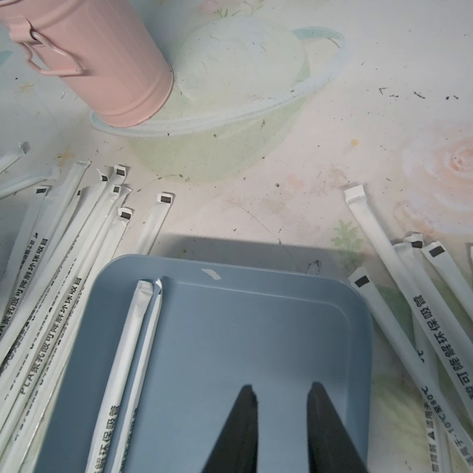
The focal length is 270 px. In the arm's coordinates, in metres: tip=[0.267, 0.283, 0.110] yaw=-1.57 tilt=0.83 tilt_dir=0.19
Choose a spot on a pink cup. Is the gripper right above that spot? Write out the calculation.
Pink cup: at (80, 26)
Where the gripper would land: (305, 371)
Gap right in the picture ≈ -0.153 m
Gap up in the picture ≈ 0.223 m
Picture right, in the arm's axes = (cos(yaw), sin(yaw)) = (cos(-1.57), sin(-1.57)) = (0.001, -1.000)
Picture up, in the arm's axes = (-sin(yaw), cos(yaw)) = (1.000, 0.001)
Move = gap right * picture right + gap up * picture up = -0.153 * (0.001, -1.000) + 0.223 * (1.000, 0.001) = (0.223, 0.153) m
Goal = tip + move = (0.267, 0.283) + (0.223, 0.153) = (0.490, 0.436) m
Length of the move = sqrt(0.223^2 + 0.153^2) = 0.270 m
Lined up (within 0.02 m)? 0.270 >= 0.02, so no
